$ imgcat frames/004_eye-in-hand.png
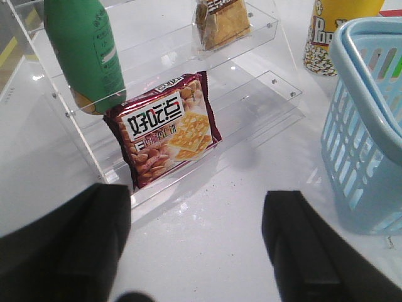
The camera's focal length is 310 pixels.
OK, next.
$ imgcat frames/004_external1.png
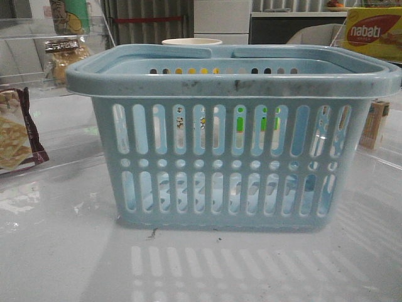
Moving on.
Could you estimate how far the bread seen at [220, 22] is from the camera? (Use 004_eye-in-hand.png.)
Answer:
43.8 cm
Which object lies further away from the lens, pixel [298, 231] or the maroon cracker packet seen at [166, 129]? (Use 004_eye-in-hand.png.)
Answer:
the maroon cracker packet seen at [166, 129]
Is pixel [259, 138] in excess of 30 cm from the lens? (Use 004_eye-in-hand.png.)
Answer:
yes
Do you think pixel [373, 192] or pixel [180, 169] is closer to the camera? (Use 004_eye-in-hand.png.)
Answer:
pixel [373, 192]
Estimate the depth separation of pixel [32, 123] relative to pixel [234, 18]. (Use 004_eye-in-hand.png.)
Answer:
7.2 cm
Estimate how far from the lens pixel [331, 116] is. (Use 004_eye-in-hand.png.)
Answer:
41.9 cm
